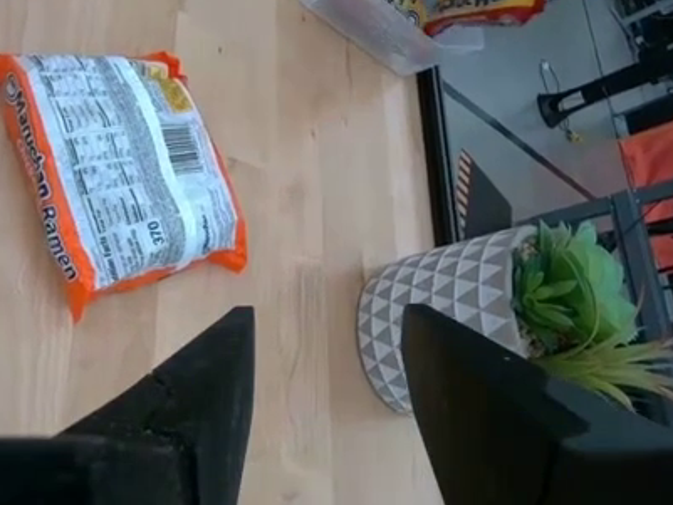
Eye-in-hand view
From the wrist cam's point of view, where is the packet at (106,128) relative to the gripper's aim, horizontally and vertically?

The gripper is lined up with the packet at (106,128) once it moves 9.6 cm left and 0.8 cm up.

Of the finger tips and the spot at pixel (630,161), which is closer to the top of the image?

The spot at pixel (630,161) is closer to the top edge than the finger tips.

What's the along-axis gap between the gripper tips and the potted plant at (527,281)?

The fingertips would come level with the potted plant at (527,281) after a forward move of 21.2 cm.

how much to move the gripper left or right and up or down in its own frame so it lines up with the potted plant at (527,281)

To line the gripper up with the potted plant at (527,281) in its own frame, it should move 14.8 cm right and 9.3 cm down.

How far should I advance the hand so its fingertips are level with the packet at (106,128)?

The approach depth from the fingertips to the packet at (106,128) is about 18.1 cm.

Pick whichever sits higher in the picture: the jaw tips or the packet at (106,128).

The packet at (106,128) is higher in the picture.

